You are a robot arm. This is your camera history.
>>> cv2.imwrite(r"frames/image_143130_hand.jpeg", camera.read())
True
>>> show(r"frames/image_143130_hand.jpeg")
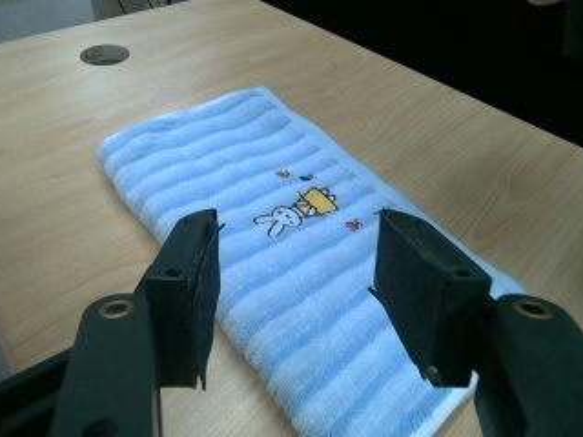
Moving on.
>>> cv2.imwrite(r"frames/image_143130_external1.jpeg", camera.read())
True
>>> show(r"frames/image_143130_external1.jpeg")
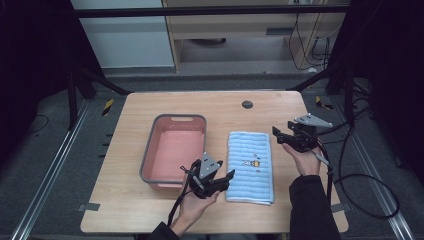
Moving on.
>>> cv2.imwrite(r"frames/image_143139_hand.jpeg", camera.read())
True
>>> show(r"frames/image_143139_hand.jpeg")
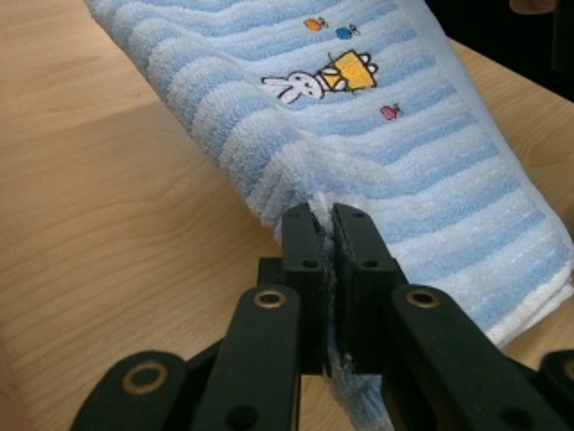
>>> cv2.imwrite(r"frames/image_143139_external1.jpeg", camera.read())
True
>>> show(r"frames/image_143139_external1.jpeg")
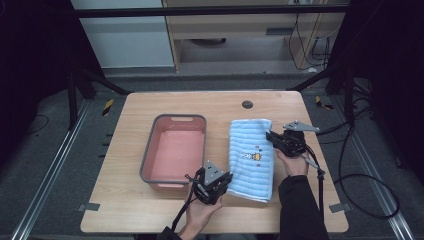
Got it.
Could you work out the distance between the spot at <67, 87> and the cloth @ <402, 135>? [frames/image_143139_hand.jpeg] 23.5 cm
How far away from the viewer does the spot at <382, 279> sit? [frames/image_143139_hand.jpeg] 7.8 cm
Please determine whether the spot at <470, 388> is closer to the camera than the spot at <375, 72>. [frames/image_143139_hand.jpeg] yes
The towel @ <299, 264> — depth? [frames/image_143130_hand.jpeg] 22.1 cm
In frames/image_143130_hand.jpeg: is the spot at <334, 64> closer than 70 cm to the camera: yes
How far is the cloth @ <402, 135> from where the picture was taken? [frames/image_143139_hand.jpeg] 18.5 cm
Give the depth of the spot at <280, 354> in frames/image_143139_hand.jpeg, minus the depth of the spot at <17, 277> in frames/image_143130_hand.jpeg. -15.1 cm
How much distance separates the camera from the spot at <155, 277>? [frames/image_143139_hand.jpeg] 18.6 cm
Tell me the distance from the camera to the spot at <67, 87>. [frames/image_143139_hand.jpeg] 27.3 cm
